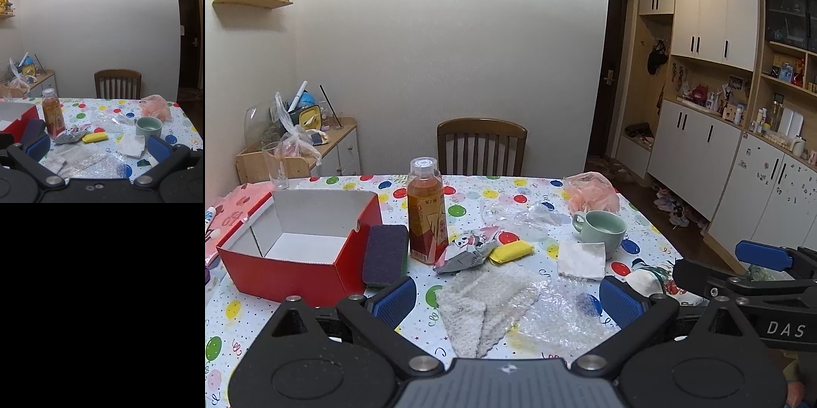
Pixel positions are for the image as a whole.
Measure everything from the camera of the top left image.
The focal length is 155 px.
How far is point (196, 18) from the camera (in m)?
2.300
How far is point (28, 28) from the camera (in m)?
1.362
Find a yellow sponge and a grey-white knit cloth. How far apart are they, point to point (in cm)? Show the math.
Yellow sponge: at (94, 137), depth ≈ 51.2 cm
Grey-white knit cloth: at (70, 154), depth ≈ 45.1 cm
Difference across the image ≈ 8.5 cm
Depth difference = 51.2 - 45.1 = 6.1 cm
Distance = sqrt(difference across the image^2 + depth difference^2) = sqrt(8.5^2 + 6.1^2) = 10.5 cm
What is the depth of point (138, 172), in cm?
38.0
